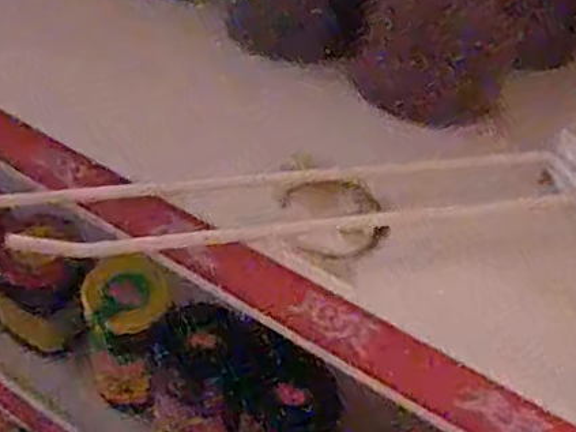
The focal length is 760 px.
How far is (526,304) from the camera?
317 millimetres

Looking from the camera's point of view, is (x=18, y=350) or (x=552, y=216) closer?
(x=552, y=216)

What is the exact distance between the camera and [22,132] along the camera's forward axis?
0.416 metres

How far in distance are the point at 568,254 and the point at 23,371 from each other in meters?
0.494

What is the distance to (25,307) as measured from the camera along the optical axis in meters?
0.644

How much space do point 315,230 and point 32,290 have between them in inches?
15.60

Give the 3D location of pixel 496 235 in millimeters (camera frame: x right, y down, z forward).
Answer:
(89, 8, 328)

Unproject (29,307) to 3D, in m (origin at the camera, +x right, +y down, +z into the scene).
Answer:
(-0.220, 0.077, 0.644)

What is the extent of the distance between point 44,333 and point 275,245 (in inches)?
15.85

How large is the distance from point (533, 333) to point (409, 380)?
5.4cm

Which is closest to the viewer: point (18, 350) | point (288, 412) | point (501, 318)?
point (501, 318)

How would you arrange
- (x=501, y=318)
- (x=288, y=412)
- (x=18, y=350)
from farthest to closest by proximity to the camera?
(x=18, y=350) > (x=288, y=412) > (x=501, y=318)

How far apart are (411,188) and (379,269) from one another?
4.4cm

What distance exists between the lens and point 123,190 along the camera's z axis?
322mm

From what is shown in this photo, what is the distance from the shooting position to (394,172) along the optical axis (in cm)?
34.4

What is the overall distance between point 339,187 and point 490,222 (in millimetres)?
68

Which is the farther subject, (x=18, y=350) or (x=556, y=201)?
(x=18, y=350)

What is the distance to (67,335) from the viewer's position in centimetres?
64.7

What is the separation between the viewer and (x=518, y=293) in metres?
0.318

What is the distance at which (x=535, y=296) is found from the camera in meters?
0.318

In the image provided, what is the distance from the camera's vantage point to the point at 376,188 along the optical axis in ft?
1.135

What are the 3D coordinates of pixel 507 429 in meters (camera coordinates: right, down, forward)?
(0.083, 0.081, 0.293)
